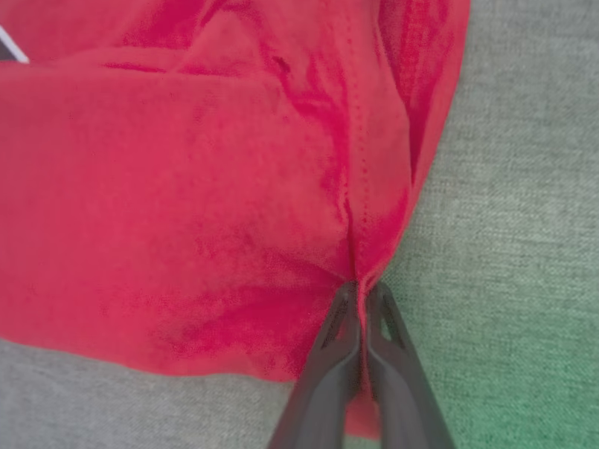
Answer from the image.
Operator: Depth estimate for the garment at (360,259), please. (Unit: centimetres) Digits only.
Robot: 9.2
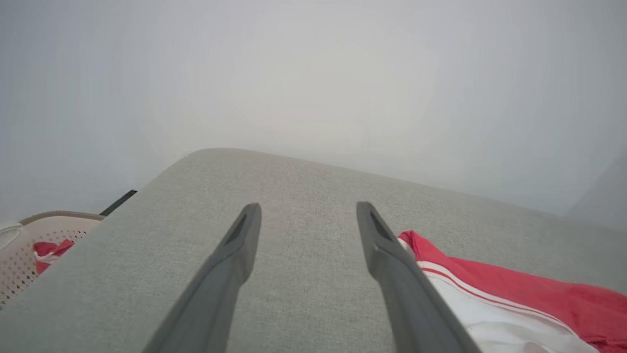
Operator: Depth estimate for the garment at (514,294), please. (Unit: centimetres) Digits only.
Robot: 24.3
